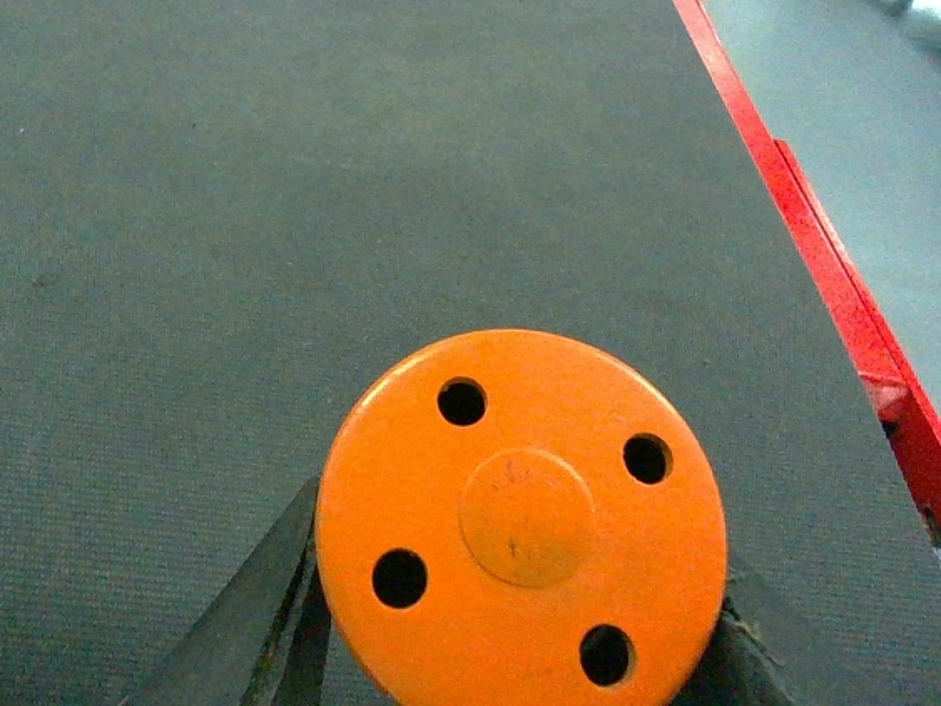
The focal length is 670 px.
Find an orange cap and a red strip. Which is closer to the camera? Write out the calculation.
Orange cap: at (522, 514), depth ~ 7.1 cm
Red strip: at (824, 273), depth ~ 38.9 cm
Depths: 7.1 < 38.9
Closer: orange cap
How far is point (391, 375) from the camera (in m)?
0.077
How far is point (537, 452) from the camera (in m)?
0.072
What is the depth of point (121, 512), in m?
0.229
